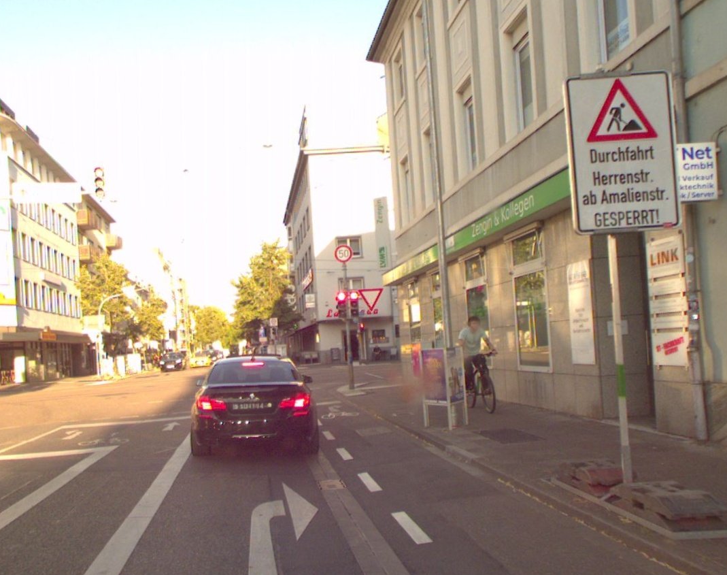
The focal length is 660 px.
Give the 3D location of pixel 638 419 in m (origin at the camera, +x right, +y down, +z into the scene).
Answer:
(3.87, 1.91, 10.12)

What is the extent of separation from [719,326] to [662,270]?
1085 millimetres

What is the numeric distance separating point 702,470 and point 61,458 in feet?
26.7

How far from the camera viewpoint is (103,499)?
656 cm

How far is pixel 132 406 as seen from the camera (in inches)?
711

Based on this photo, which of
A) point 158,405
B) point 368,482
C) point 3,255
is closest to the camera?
point 368,482

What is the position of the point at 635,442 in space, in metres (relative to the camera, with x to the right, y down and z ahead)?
(3.15, 1.85, 8.32)

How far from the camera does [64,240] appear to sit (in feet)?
166

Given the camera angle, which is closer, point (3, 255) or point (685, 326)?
point (685, 326)

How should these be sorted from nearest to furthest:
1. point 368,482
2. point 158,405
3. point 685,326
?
1. point 368,482
2. point 685,326
3. point 158,405

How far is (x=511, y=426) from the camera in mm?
10153

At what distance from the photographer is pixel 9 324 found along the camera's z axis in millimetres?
36983

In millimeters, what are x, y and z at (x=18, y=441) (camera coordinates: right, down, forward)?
(-6449, 2827, 11295)

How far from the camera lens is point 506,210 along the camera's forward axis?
1232 cm

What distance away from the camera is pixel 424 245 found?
19.6 meters

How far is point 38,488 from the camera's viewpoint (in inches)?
277

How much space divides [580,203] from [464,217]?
10.2 metres

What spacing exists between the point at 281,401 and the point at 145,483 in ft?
7.23

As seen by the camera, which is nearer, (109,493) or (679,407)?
(109,493)

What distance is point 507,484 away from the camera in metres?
6.68

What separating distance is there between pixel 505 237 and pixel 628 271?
317 cm

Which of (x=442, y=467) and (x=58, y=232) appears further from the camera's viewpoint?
(x=58, y=232)

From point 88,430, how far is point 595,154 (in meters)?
11.0
